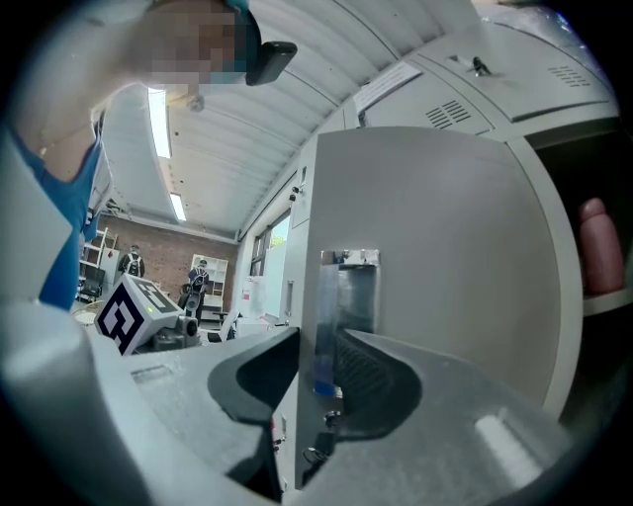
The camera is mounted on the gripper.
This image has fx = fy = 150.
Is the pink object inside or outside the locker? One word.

Inside

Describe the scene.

A gripper reaches toward a clear and metallic handle on an open grey locker door, with a pink object on a shelf inside the locker. A person in a blue top, their face blurred out, leans in at the upper left. Behind them is a room with a brick wall, shelves, strip lights and a cube with a black-and-white marker pattern.

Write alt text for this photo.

Fisheye view of a gripper at the handle of an open grey locker door, with a person in blue nearby.

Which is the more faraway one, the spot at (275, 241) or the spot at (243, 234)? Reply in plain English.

The spot at (243, 234) sits farther back.

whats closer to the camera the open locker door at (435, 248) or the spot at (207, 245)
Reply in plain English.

The open locker door at (435, 248) is closest.

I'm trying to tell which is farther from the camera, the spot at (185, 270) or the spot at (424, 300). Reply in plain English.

I'd go with the spot at (185, 270).

